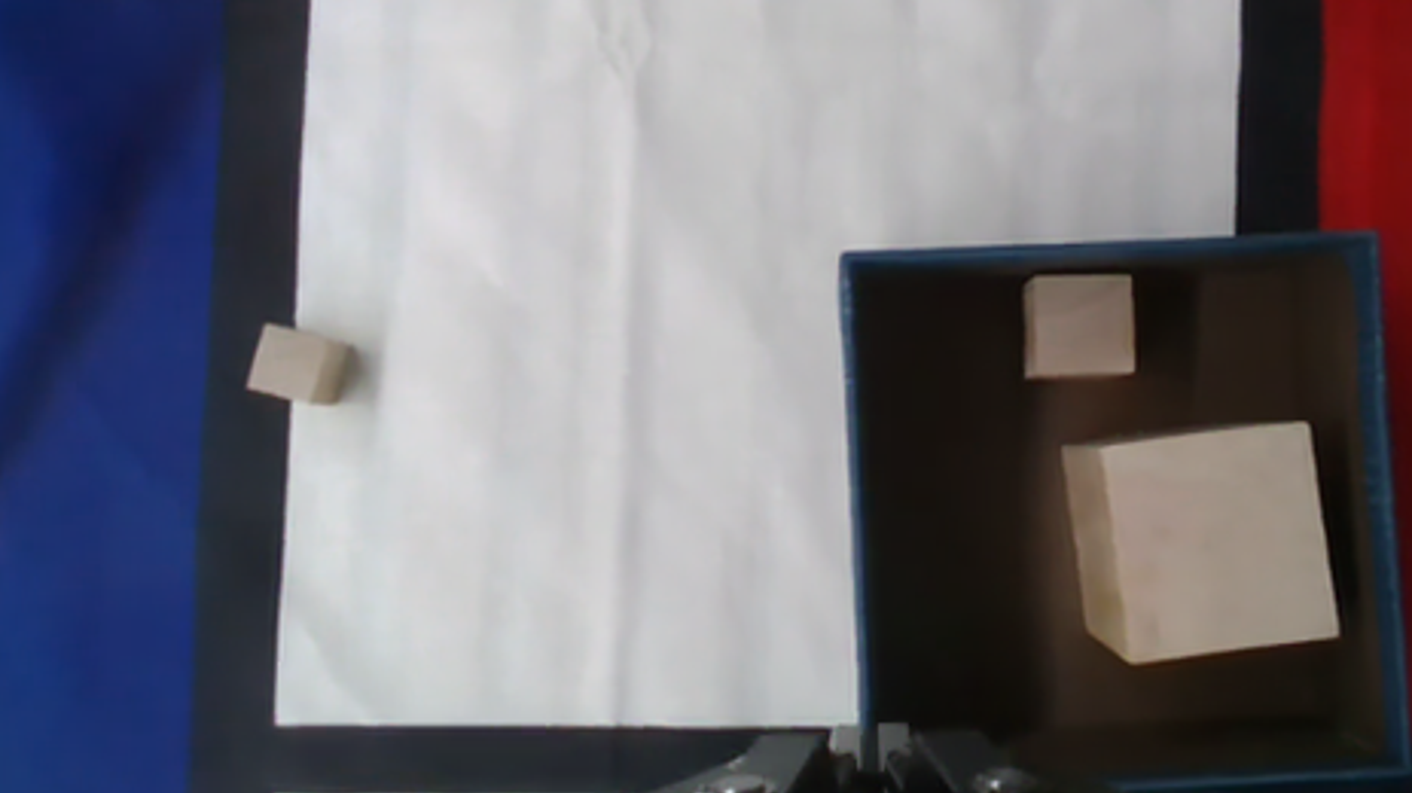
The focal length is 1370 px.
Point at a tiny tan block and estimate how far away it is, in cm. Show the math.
Pixel: (1081, 324)
Edge pixels: (1026, 326), (1132, 326)
Size in the image = 1132 - 1026 = 106 px
Physical size ≈ 3.2 cm
Depth = focal length * physical size / size in the image = 1370 * 3.2 / 106 = 41.4 cm
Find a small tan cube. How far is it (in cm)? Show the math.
Pixel: (1196, 504)
Edge pixels: (1186, 434), (1215, 651)
Size in the image = sqrt((1215 - 1186)^2 + (651 - 434)^2) = 219 px
Physical size ≈ 5.9 cm
Depth = focal length * physical size / size in the image = 1370 * 5.9 / 219 = 36.9 cm
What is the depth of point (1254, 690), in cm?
42.9
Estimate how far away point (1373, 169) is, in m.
0.446
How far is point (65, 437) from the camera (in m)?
0.420
